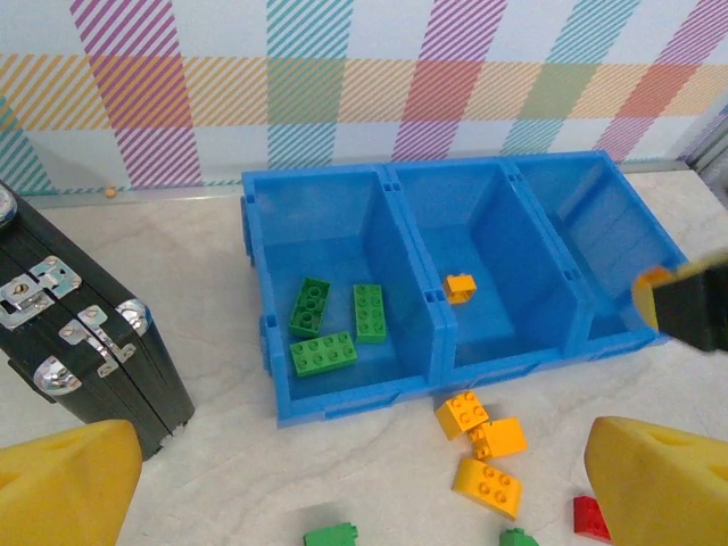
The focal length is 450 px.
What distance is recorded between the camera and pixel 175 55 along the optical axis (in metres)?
0.452

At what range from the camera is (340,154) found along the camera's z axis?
0.615 meters

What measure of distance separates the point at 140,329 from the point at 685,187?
2.814 feet

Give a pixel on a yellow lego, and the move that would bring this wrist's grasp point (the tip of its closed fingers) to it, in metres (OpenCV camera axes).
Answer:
(461, 288), offset (0.118, -0.019, 0.420)

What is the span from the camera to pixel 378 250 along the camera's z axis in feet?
1.658

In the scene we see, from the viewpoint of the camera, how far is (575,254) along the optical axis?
0.615 m

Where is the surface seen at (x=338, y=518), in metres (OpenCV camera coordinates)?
(-0.017, 0.217, 0.395)

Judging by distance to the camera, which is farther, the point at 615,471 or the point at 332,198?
the point at 332,198

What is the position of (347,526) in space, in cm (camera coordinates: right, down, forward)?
(-0.8, 20.7, 36.4)

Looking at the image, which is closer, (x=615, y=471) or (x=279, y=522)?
(x=615, y=471)

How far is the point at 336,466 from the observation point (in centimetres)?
41.8

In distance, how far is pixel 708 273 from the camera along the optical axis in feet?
0.953

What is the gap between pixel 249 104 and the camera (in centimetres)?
51.8

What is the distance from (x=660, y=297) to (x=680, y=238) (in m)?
0.452

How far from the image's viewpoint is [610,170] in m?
0.558

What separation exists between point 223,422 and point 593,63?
63.1 cm

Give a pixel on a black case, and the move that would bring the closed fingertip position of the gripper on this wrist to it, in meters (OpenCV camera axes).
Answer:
(80, 330), offset (-0.146, -0.006, 0.140)

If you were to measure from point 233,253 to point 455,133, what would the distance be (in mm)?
351

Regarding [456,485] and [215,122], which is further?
[215,122]
